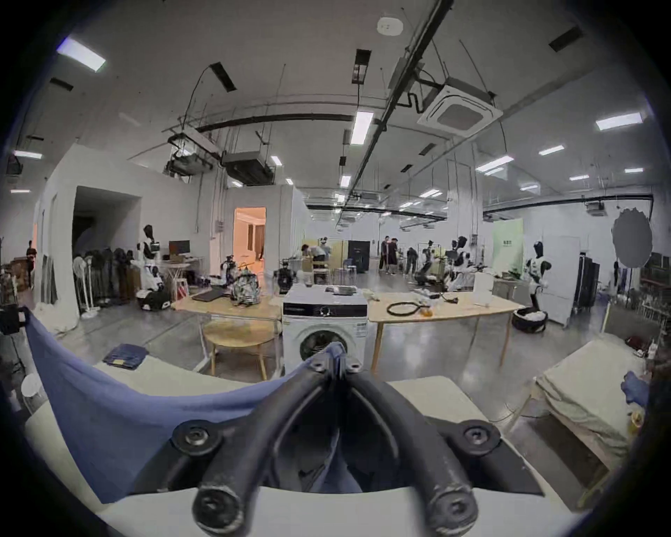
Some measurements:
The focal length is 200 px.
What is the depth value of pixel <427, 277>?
19 ft.
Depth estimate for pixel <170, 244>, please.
13 ft.
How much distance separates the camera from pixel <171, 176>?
13 ft.
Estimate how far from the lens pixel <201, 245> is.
17 ft.
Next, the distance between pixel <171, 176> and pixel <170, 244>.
7 ft.
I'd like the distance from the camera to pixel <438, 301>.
5 ft.
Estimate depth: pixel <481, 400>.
4 ft.
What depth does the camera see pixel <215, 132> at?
15 ft.
